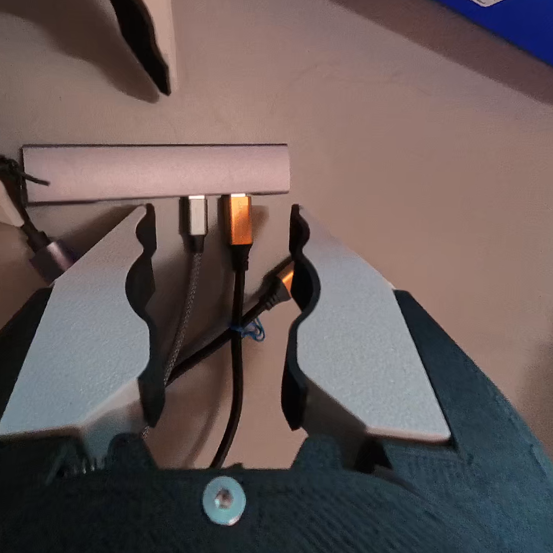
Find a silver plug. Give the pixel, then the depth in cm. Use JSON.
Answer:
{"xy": [193, 219], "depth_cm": 14.8}

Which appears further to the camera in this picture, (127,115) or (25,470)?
(127,115)

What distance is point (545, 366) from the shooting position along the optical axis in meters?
0.276

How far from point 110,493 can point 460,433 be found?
5.5cm

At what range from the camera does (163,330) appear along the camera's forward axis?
16.1 cm

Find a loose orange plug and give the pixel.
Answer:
[281, 281]

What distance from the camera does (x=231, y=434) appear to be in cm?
16.7

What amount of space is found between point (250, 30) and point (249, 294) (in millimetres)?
115

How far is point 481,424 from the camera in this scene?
0.235 ft

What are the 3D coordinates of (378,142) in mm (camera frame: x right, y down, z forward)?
(47, -67, 187)

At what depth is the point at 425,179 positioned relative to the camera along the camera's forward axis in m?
0.204

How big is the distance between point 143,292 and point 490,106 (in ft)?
0.690

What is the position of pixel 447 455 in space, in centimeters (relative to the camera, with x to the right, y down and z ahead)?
(2.5, 2.7, 6.6)

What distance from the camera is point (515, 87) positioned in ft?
0.710

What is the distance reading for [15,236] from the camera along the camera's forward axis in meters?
0.127

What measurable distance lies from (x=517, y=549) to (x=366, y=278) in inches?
2.19

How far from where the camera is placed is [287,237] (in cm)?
17.7
